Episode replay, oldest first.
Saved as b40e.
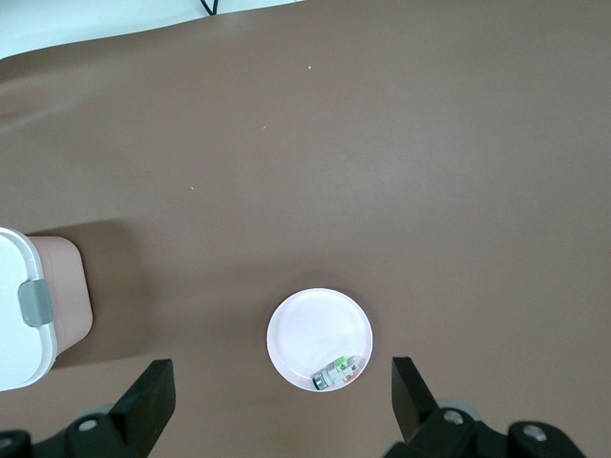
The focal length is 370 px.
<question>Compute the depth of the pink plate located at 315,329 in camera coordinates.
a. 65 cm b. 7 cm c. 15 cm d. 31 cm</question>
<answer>a.</answer>
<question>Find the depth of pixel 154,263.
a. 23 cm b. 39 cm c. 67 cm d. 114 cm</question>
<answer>c.</answer>
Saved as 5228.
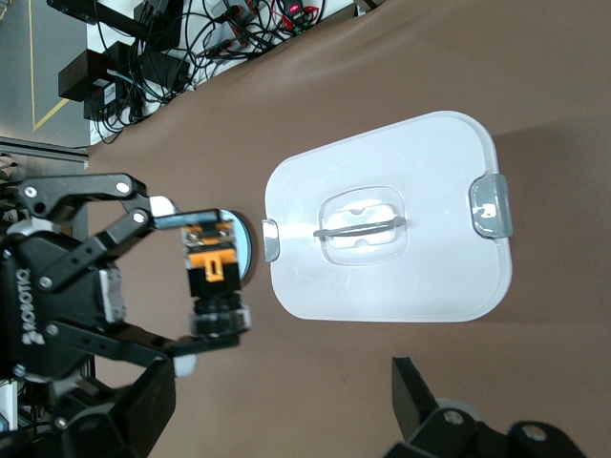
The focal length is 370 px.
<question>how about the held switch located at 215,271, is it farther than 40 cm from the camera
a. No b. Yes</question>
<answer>a.</answer>
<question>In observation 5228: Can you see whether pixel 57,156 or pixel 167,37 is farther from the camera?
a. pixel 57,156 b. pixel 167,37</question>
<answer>a.</answer>
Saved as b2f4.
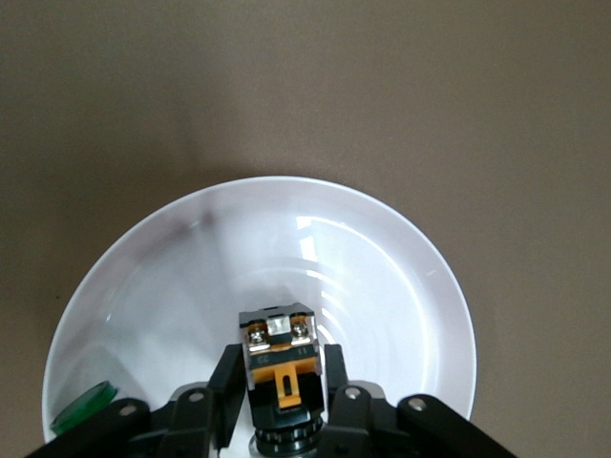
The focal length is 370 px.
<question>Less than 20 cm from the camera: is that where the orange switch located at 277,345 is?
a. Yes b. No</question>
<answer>a.</answer>
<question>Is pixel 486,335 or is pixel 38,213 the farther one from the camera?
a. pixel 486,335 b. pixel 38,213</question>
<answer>a.</answer>
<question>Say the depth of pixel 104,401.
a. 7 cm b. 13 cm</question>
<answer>b.</answer>
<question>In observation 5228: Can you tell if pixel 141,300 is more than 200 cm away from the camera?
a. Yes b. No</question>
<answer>b.</answer>
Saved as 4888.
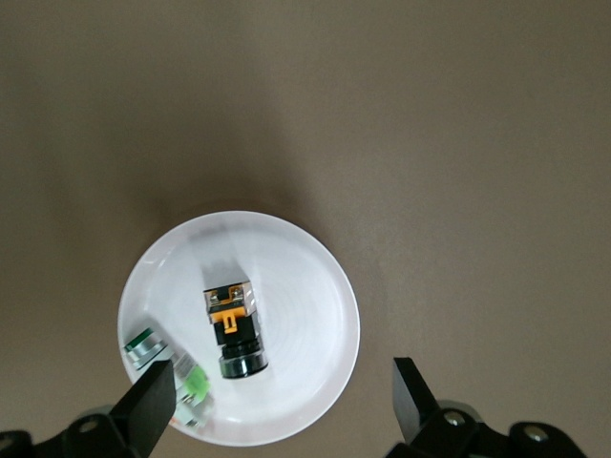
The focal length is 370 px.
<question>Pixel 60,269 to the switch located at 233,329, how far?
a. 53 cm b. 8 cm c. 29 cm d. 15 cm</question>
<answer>d.</answer>
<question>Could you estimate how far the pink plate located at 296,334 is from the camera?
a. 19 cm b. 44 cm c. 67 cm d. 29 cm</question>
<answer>d.</answer>
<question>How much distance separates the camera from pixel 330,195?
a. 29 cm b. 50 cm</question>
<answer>a.</answer>
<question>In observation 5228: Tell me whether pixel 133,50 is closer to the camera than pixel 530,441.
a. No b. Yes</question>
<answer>a.</answer>
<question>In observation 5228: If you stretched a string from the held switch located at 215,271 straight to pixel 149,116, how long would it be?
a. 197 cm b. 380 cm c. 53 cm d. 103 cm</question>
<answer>d.</answer>
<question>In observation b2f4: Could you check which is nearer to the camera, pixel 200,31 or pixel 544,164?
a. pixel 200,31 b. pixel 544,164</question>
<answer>a.</answer>
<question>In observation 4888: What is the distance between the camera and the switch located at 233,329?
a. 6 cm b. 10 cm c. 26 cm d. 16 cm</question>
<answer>c.</answer>
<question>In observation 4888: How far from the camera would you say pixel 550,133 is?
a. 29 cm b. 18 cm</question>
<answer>a.</answer>
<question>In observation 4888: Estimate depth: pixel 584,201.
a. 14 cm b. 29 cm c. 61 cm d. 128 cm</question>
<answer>b.</answer>
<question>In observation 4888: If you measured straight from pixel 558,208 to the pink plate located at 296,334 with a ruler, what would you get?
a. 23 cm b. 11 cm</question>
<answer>a.</answer>
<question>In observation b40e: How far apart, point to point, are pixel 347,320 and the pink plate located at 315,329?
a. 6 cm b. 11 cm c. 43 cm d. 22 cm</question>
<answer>a.</answer>
